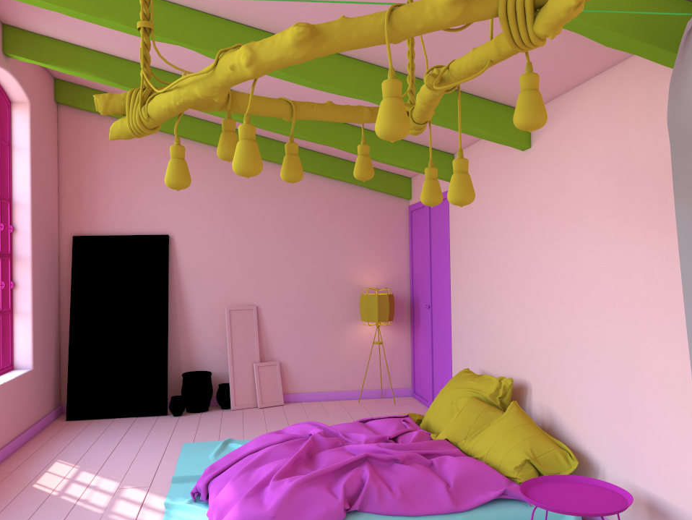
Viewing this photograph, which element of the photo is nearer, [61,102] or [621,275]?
[621,275]

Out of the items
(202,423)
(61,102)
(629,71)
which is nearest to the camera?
(629,71)

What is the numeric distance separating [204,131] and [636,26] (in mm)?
6040

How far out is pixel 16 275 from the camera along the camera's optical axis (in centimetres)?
689

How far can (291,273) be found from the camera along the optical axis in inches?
331

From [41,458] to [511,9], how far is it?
5946 millimetres

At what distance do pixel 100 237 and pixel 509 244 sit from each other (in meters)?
5.10

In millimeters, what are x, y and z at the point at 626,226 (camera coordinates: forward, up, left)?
(3817, 198, -1672)

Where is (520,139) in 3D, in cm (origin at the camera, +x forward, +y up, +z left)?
(503, 95, -137)

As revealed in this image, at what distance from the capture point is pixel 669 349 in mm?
3441

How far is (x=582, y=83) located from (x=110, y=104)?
309 cm

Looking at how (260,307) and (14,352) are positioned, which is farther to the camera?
(260,307)

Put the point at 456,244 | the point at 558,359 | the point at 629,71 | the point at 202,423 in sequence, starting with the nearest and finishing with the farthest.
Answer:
the point at 629,71 < the point at 558,359 < the point at 456,244 < the point at 202,423

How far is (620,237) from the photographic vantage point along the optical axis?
3884 mm

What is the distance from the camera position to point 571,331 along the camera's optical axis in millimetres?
4472

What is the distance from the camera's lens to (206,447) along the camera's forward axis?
6.27m

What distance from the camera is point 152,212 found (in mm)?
8137

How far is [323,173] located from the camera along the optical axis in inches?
330

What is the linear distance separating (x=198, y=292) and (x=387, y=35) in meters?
6.77

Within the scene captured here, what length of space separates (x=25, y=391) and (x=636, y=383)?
5.83 metres

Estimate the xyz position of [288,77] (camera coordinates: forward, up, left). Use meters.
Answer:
(4.78, 1.36, 0.43)

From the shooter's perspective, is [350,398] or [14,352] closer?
[14,352]

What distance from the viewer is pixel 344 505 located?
391cm
